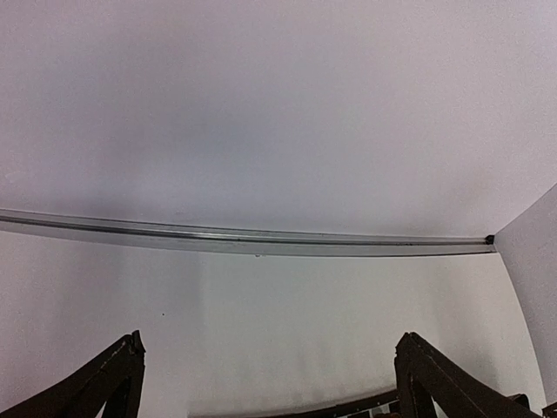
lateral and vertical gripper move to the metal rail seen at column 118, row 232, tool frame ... left by 8.0 in; down by 3.9 in
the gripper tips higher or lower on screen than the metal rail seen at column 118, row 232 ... lower
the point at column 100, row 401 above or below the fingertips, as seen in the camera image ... below
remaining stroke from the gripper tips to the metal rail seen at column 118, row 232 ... 9.7 in
